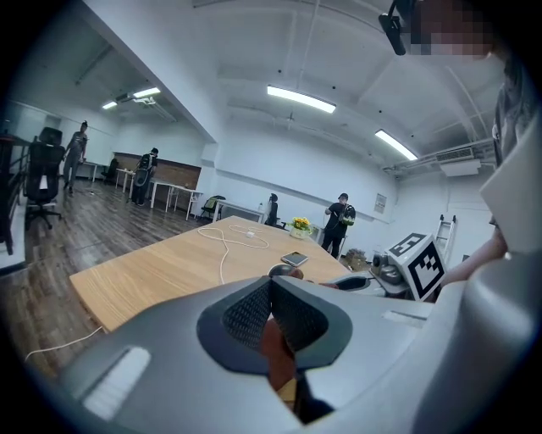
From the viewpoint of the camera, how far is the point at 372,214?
3.295 m

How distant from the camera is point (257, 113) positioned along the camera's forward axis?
2.771 meters

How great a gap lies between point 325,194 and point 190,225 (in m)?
3.475

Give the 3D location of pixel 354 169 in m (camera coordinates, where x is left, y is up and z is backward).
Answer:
(-2.391, 1.323, -3.177)

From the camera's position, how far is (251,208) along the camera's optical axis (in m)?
2.541

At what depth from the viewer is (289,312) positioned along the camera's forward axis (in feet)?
0.277

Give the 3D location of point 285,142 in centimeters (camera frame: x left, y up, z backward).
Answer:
(-39.6, 194.7, -315.8)

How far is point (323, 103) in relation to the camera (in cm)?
163.9

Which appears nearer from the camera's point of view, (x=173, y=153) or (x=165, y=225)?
(x=165, y=225)

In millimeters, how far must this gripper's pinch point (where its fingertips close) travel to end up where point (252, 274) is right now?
290

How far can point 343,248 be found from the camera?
344.3 centimetres

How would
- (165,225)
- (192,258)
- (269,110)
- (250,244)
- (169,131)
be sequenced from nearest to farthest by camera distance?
(192,258) → (250,244) → (165,225) → (269,110) → (169,131)

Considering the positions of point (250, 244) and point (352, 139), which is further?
point (352, 139)

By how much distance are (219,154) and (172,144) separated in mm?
1848

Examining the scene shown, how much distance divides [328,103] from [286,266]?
2.554 metres

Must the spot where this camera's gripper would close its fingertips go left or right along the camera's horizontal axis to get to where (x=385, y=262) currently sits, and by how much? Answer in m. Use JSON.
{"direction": "right", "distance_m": 0.164}

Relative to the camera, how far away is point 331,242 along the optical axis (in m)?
2.925

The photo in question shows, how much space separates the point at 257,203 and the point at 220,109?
2.577 meters

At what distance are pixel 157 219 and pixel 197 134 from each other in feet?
8.883

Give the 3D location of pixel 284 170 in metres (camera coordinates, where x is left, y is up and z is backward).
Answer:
(-0.342, 1.167, -3.246)

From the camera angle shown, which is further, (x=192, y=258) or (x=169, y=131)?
(x=169, y=131)

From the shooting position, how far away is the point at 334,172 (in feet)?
10.511

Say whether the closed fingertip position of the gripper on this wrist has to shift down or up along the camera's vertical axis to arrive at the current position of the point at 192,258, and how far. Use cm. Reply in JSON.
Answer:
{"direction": "down", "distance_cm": 7.7}

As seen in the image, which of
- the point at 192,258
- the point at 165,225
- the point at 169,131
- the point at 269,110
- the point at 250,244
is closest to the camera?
the point at 192,258

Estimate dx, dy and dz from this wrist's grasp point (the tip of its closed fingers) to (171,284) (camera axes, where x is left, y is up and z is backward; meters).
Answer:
(0.220, -0.094, -0.102)

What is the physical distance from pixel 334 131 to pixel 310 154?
2.898 ft

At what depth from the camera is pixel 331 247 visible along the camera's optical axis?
2.951m
